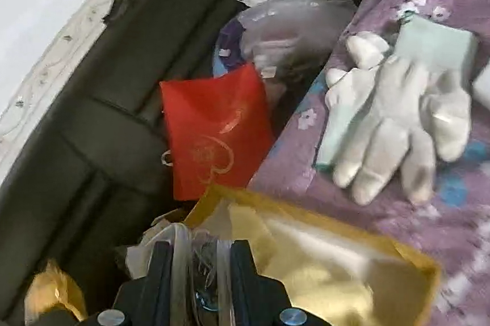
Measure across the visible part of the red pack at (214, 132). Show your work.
True size: about 23.2 cm
Edges: (168, 140), (269, 123)
Size in the image = sqrt((269 - 168)^2 + (140 - 123)^2) = 102 px
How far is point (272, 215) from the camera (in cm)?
22.0
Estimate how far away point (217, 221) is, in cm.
25.4
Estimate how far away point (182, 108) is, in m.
0.77
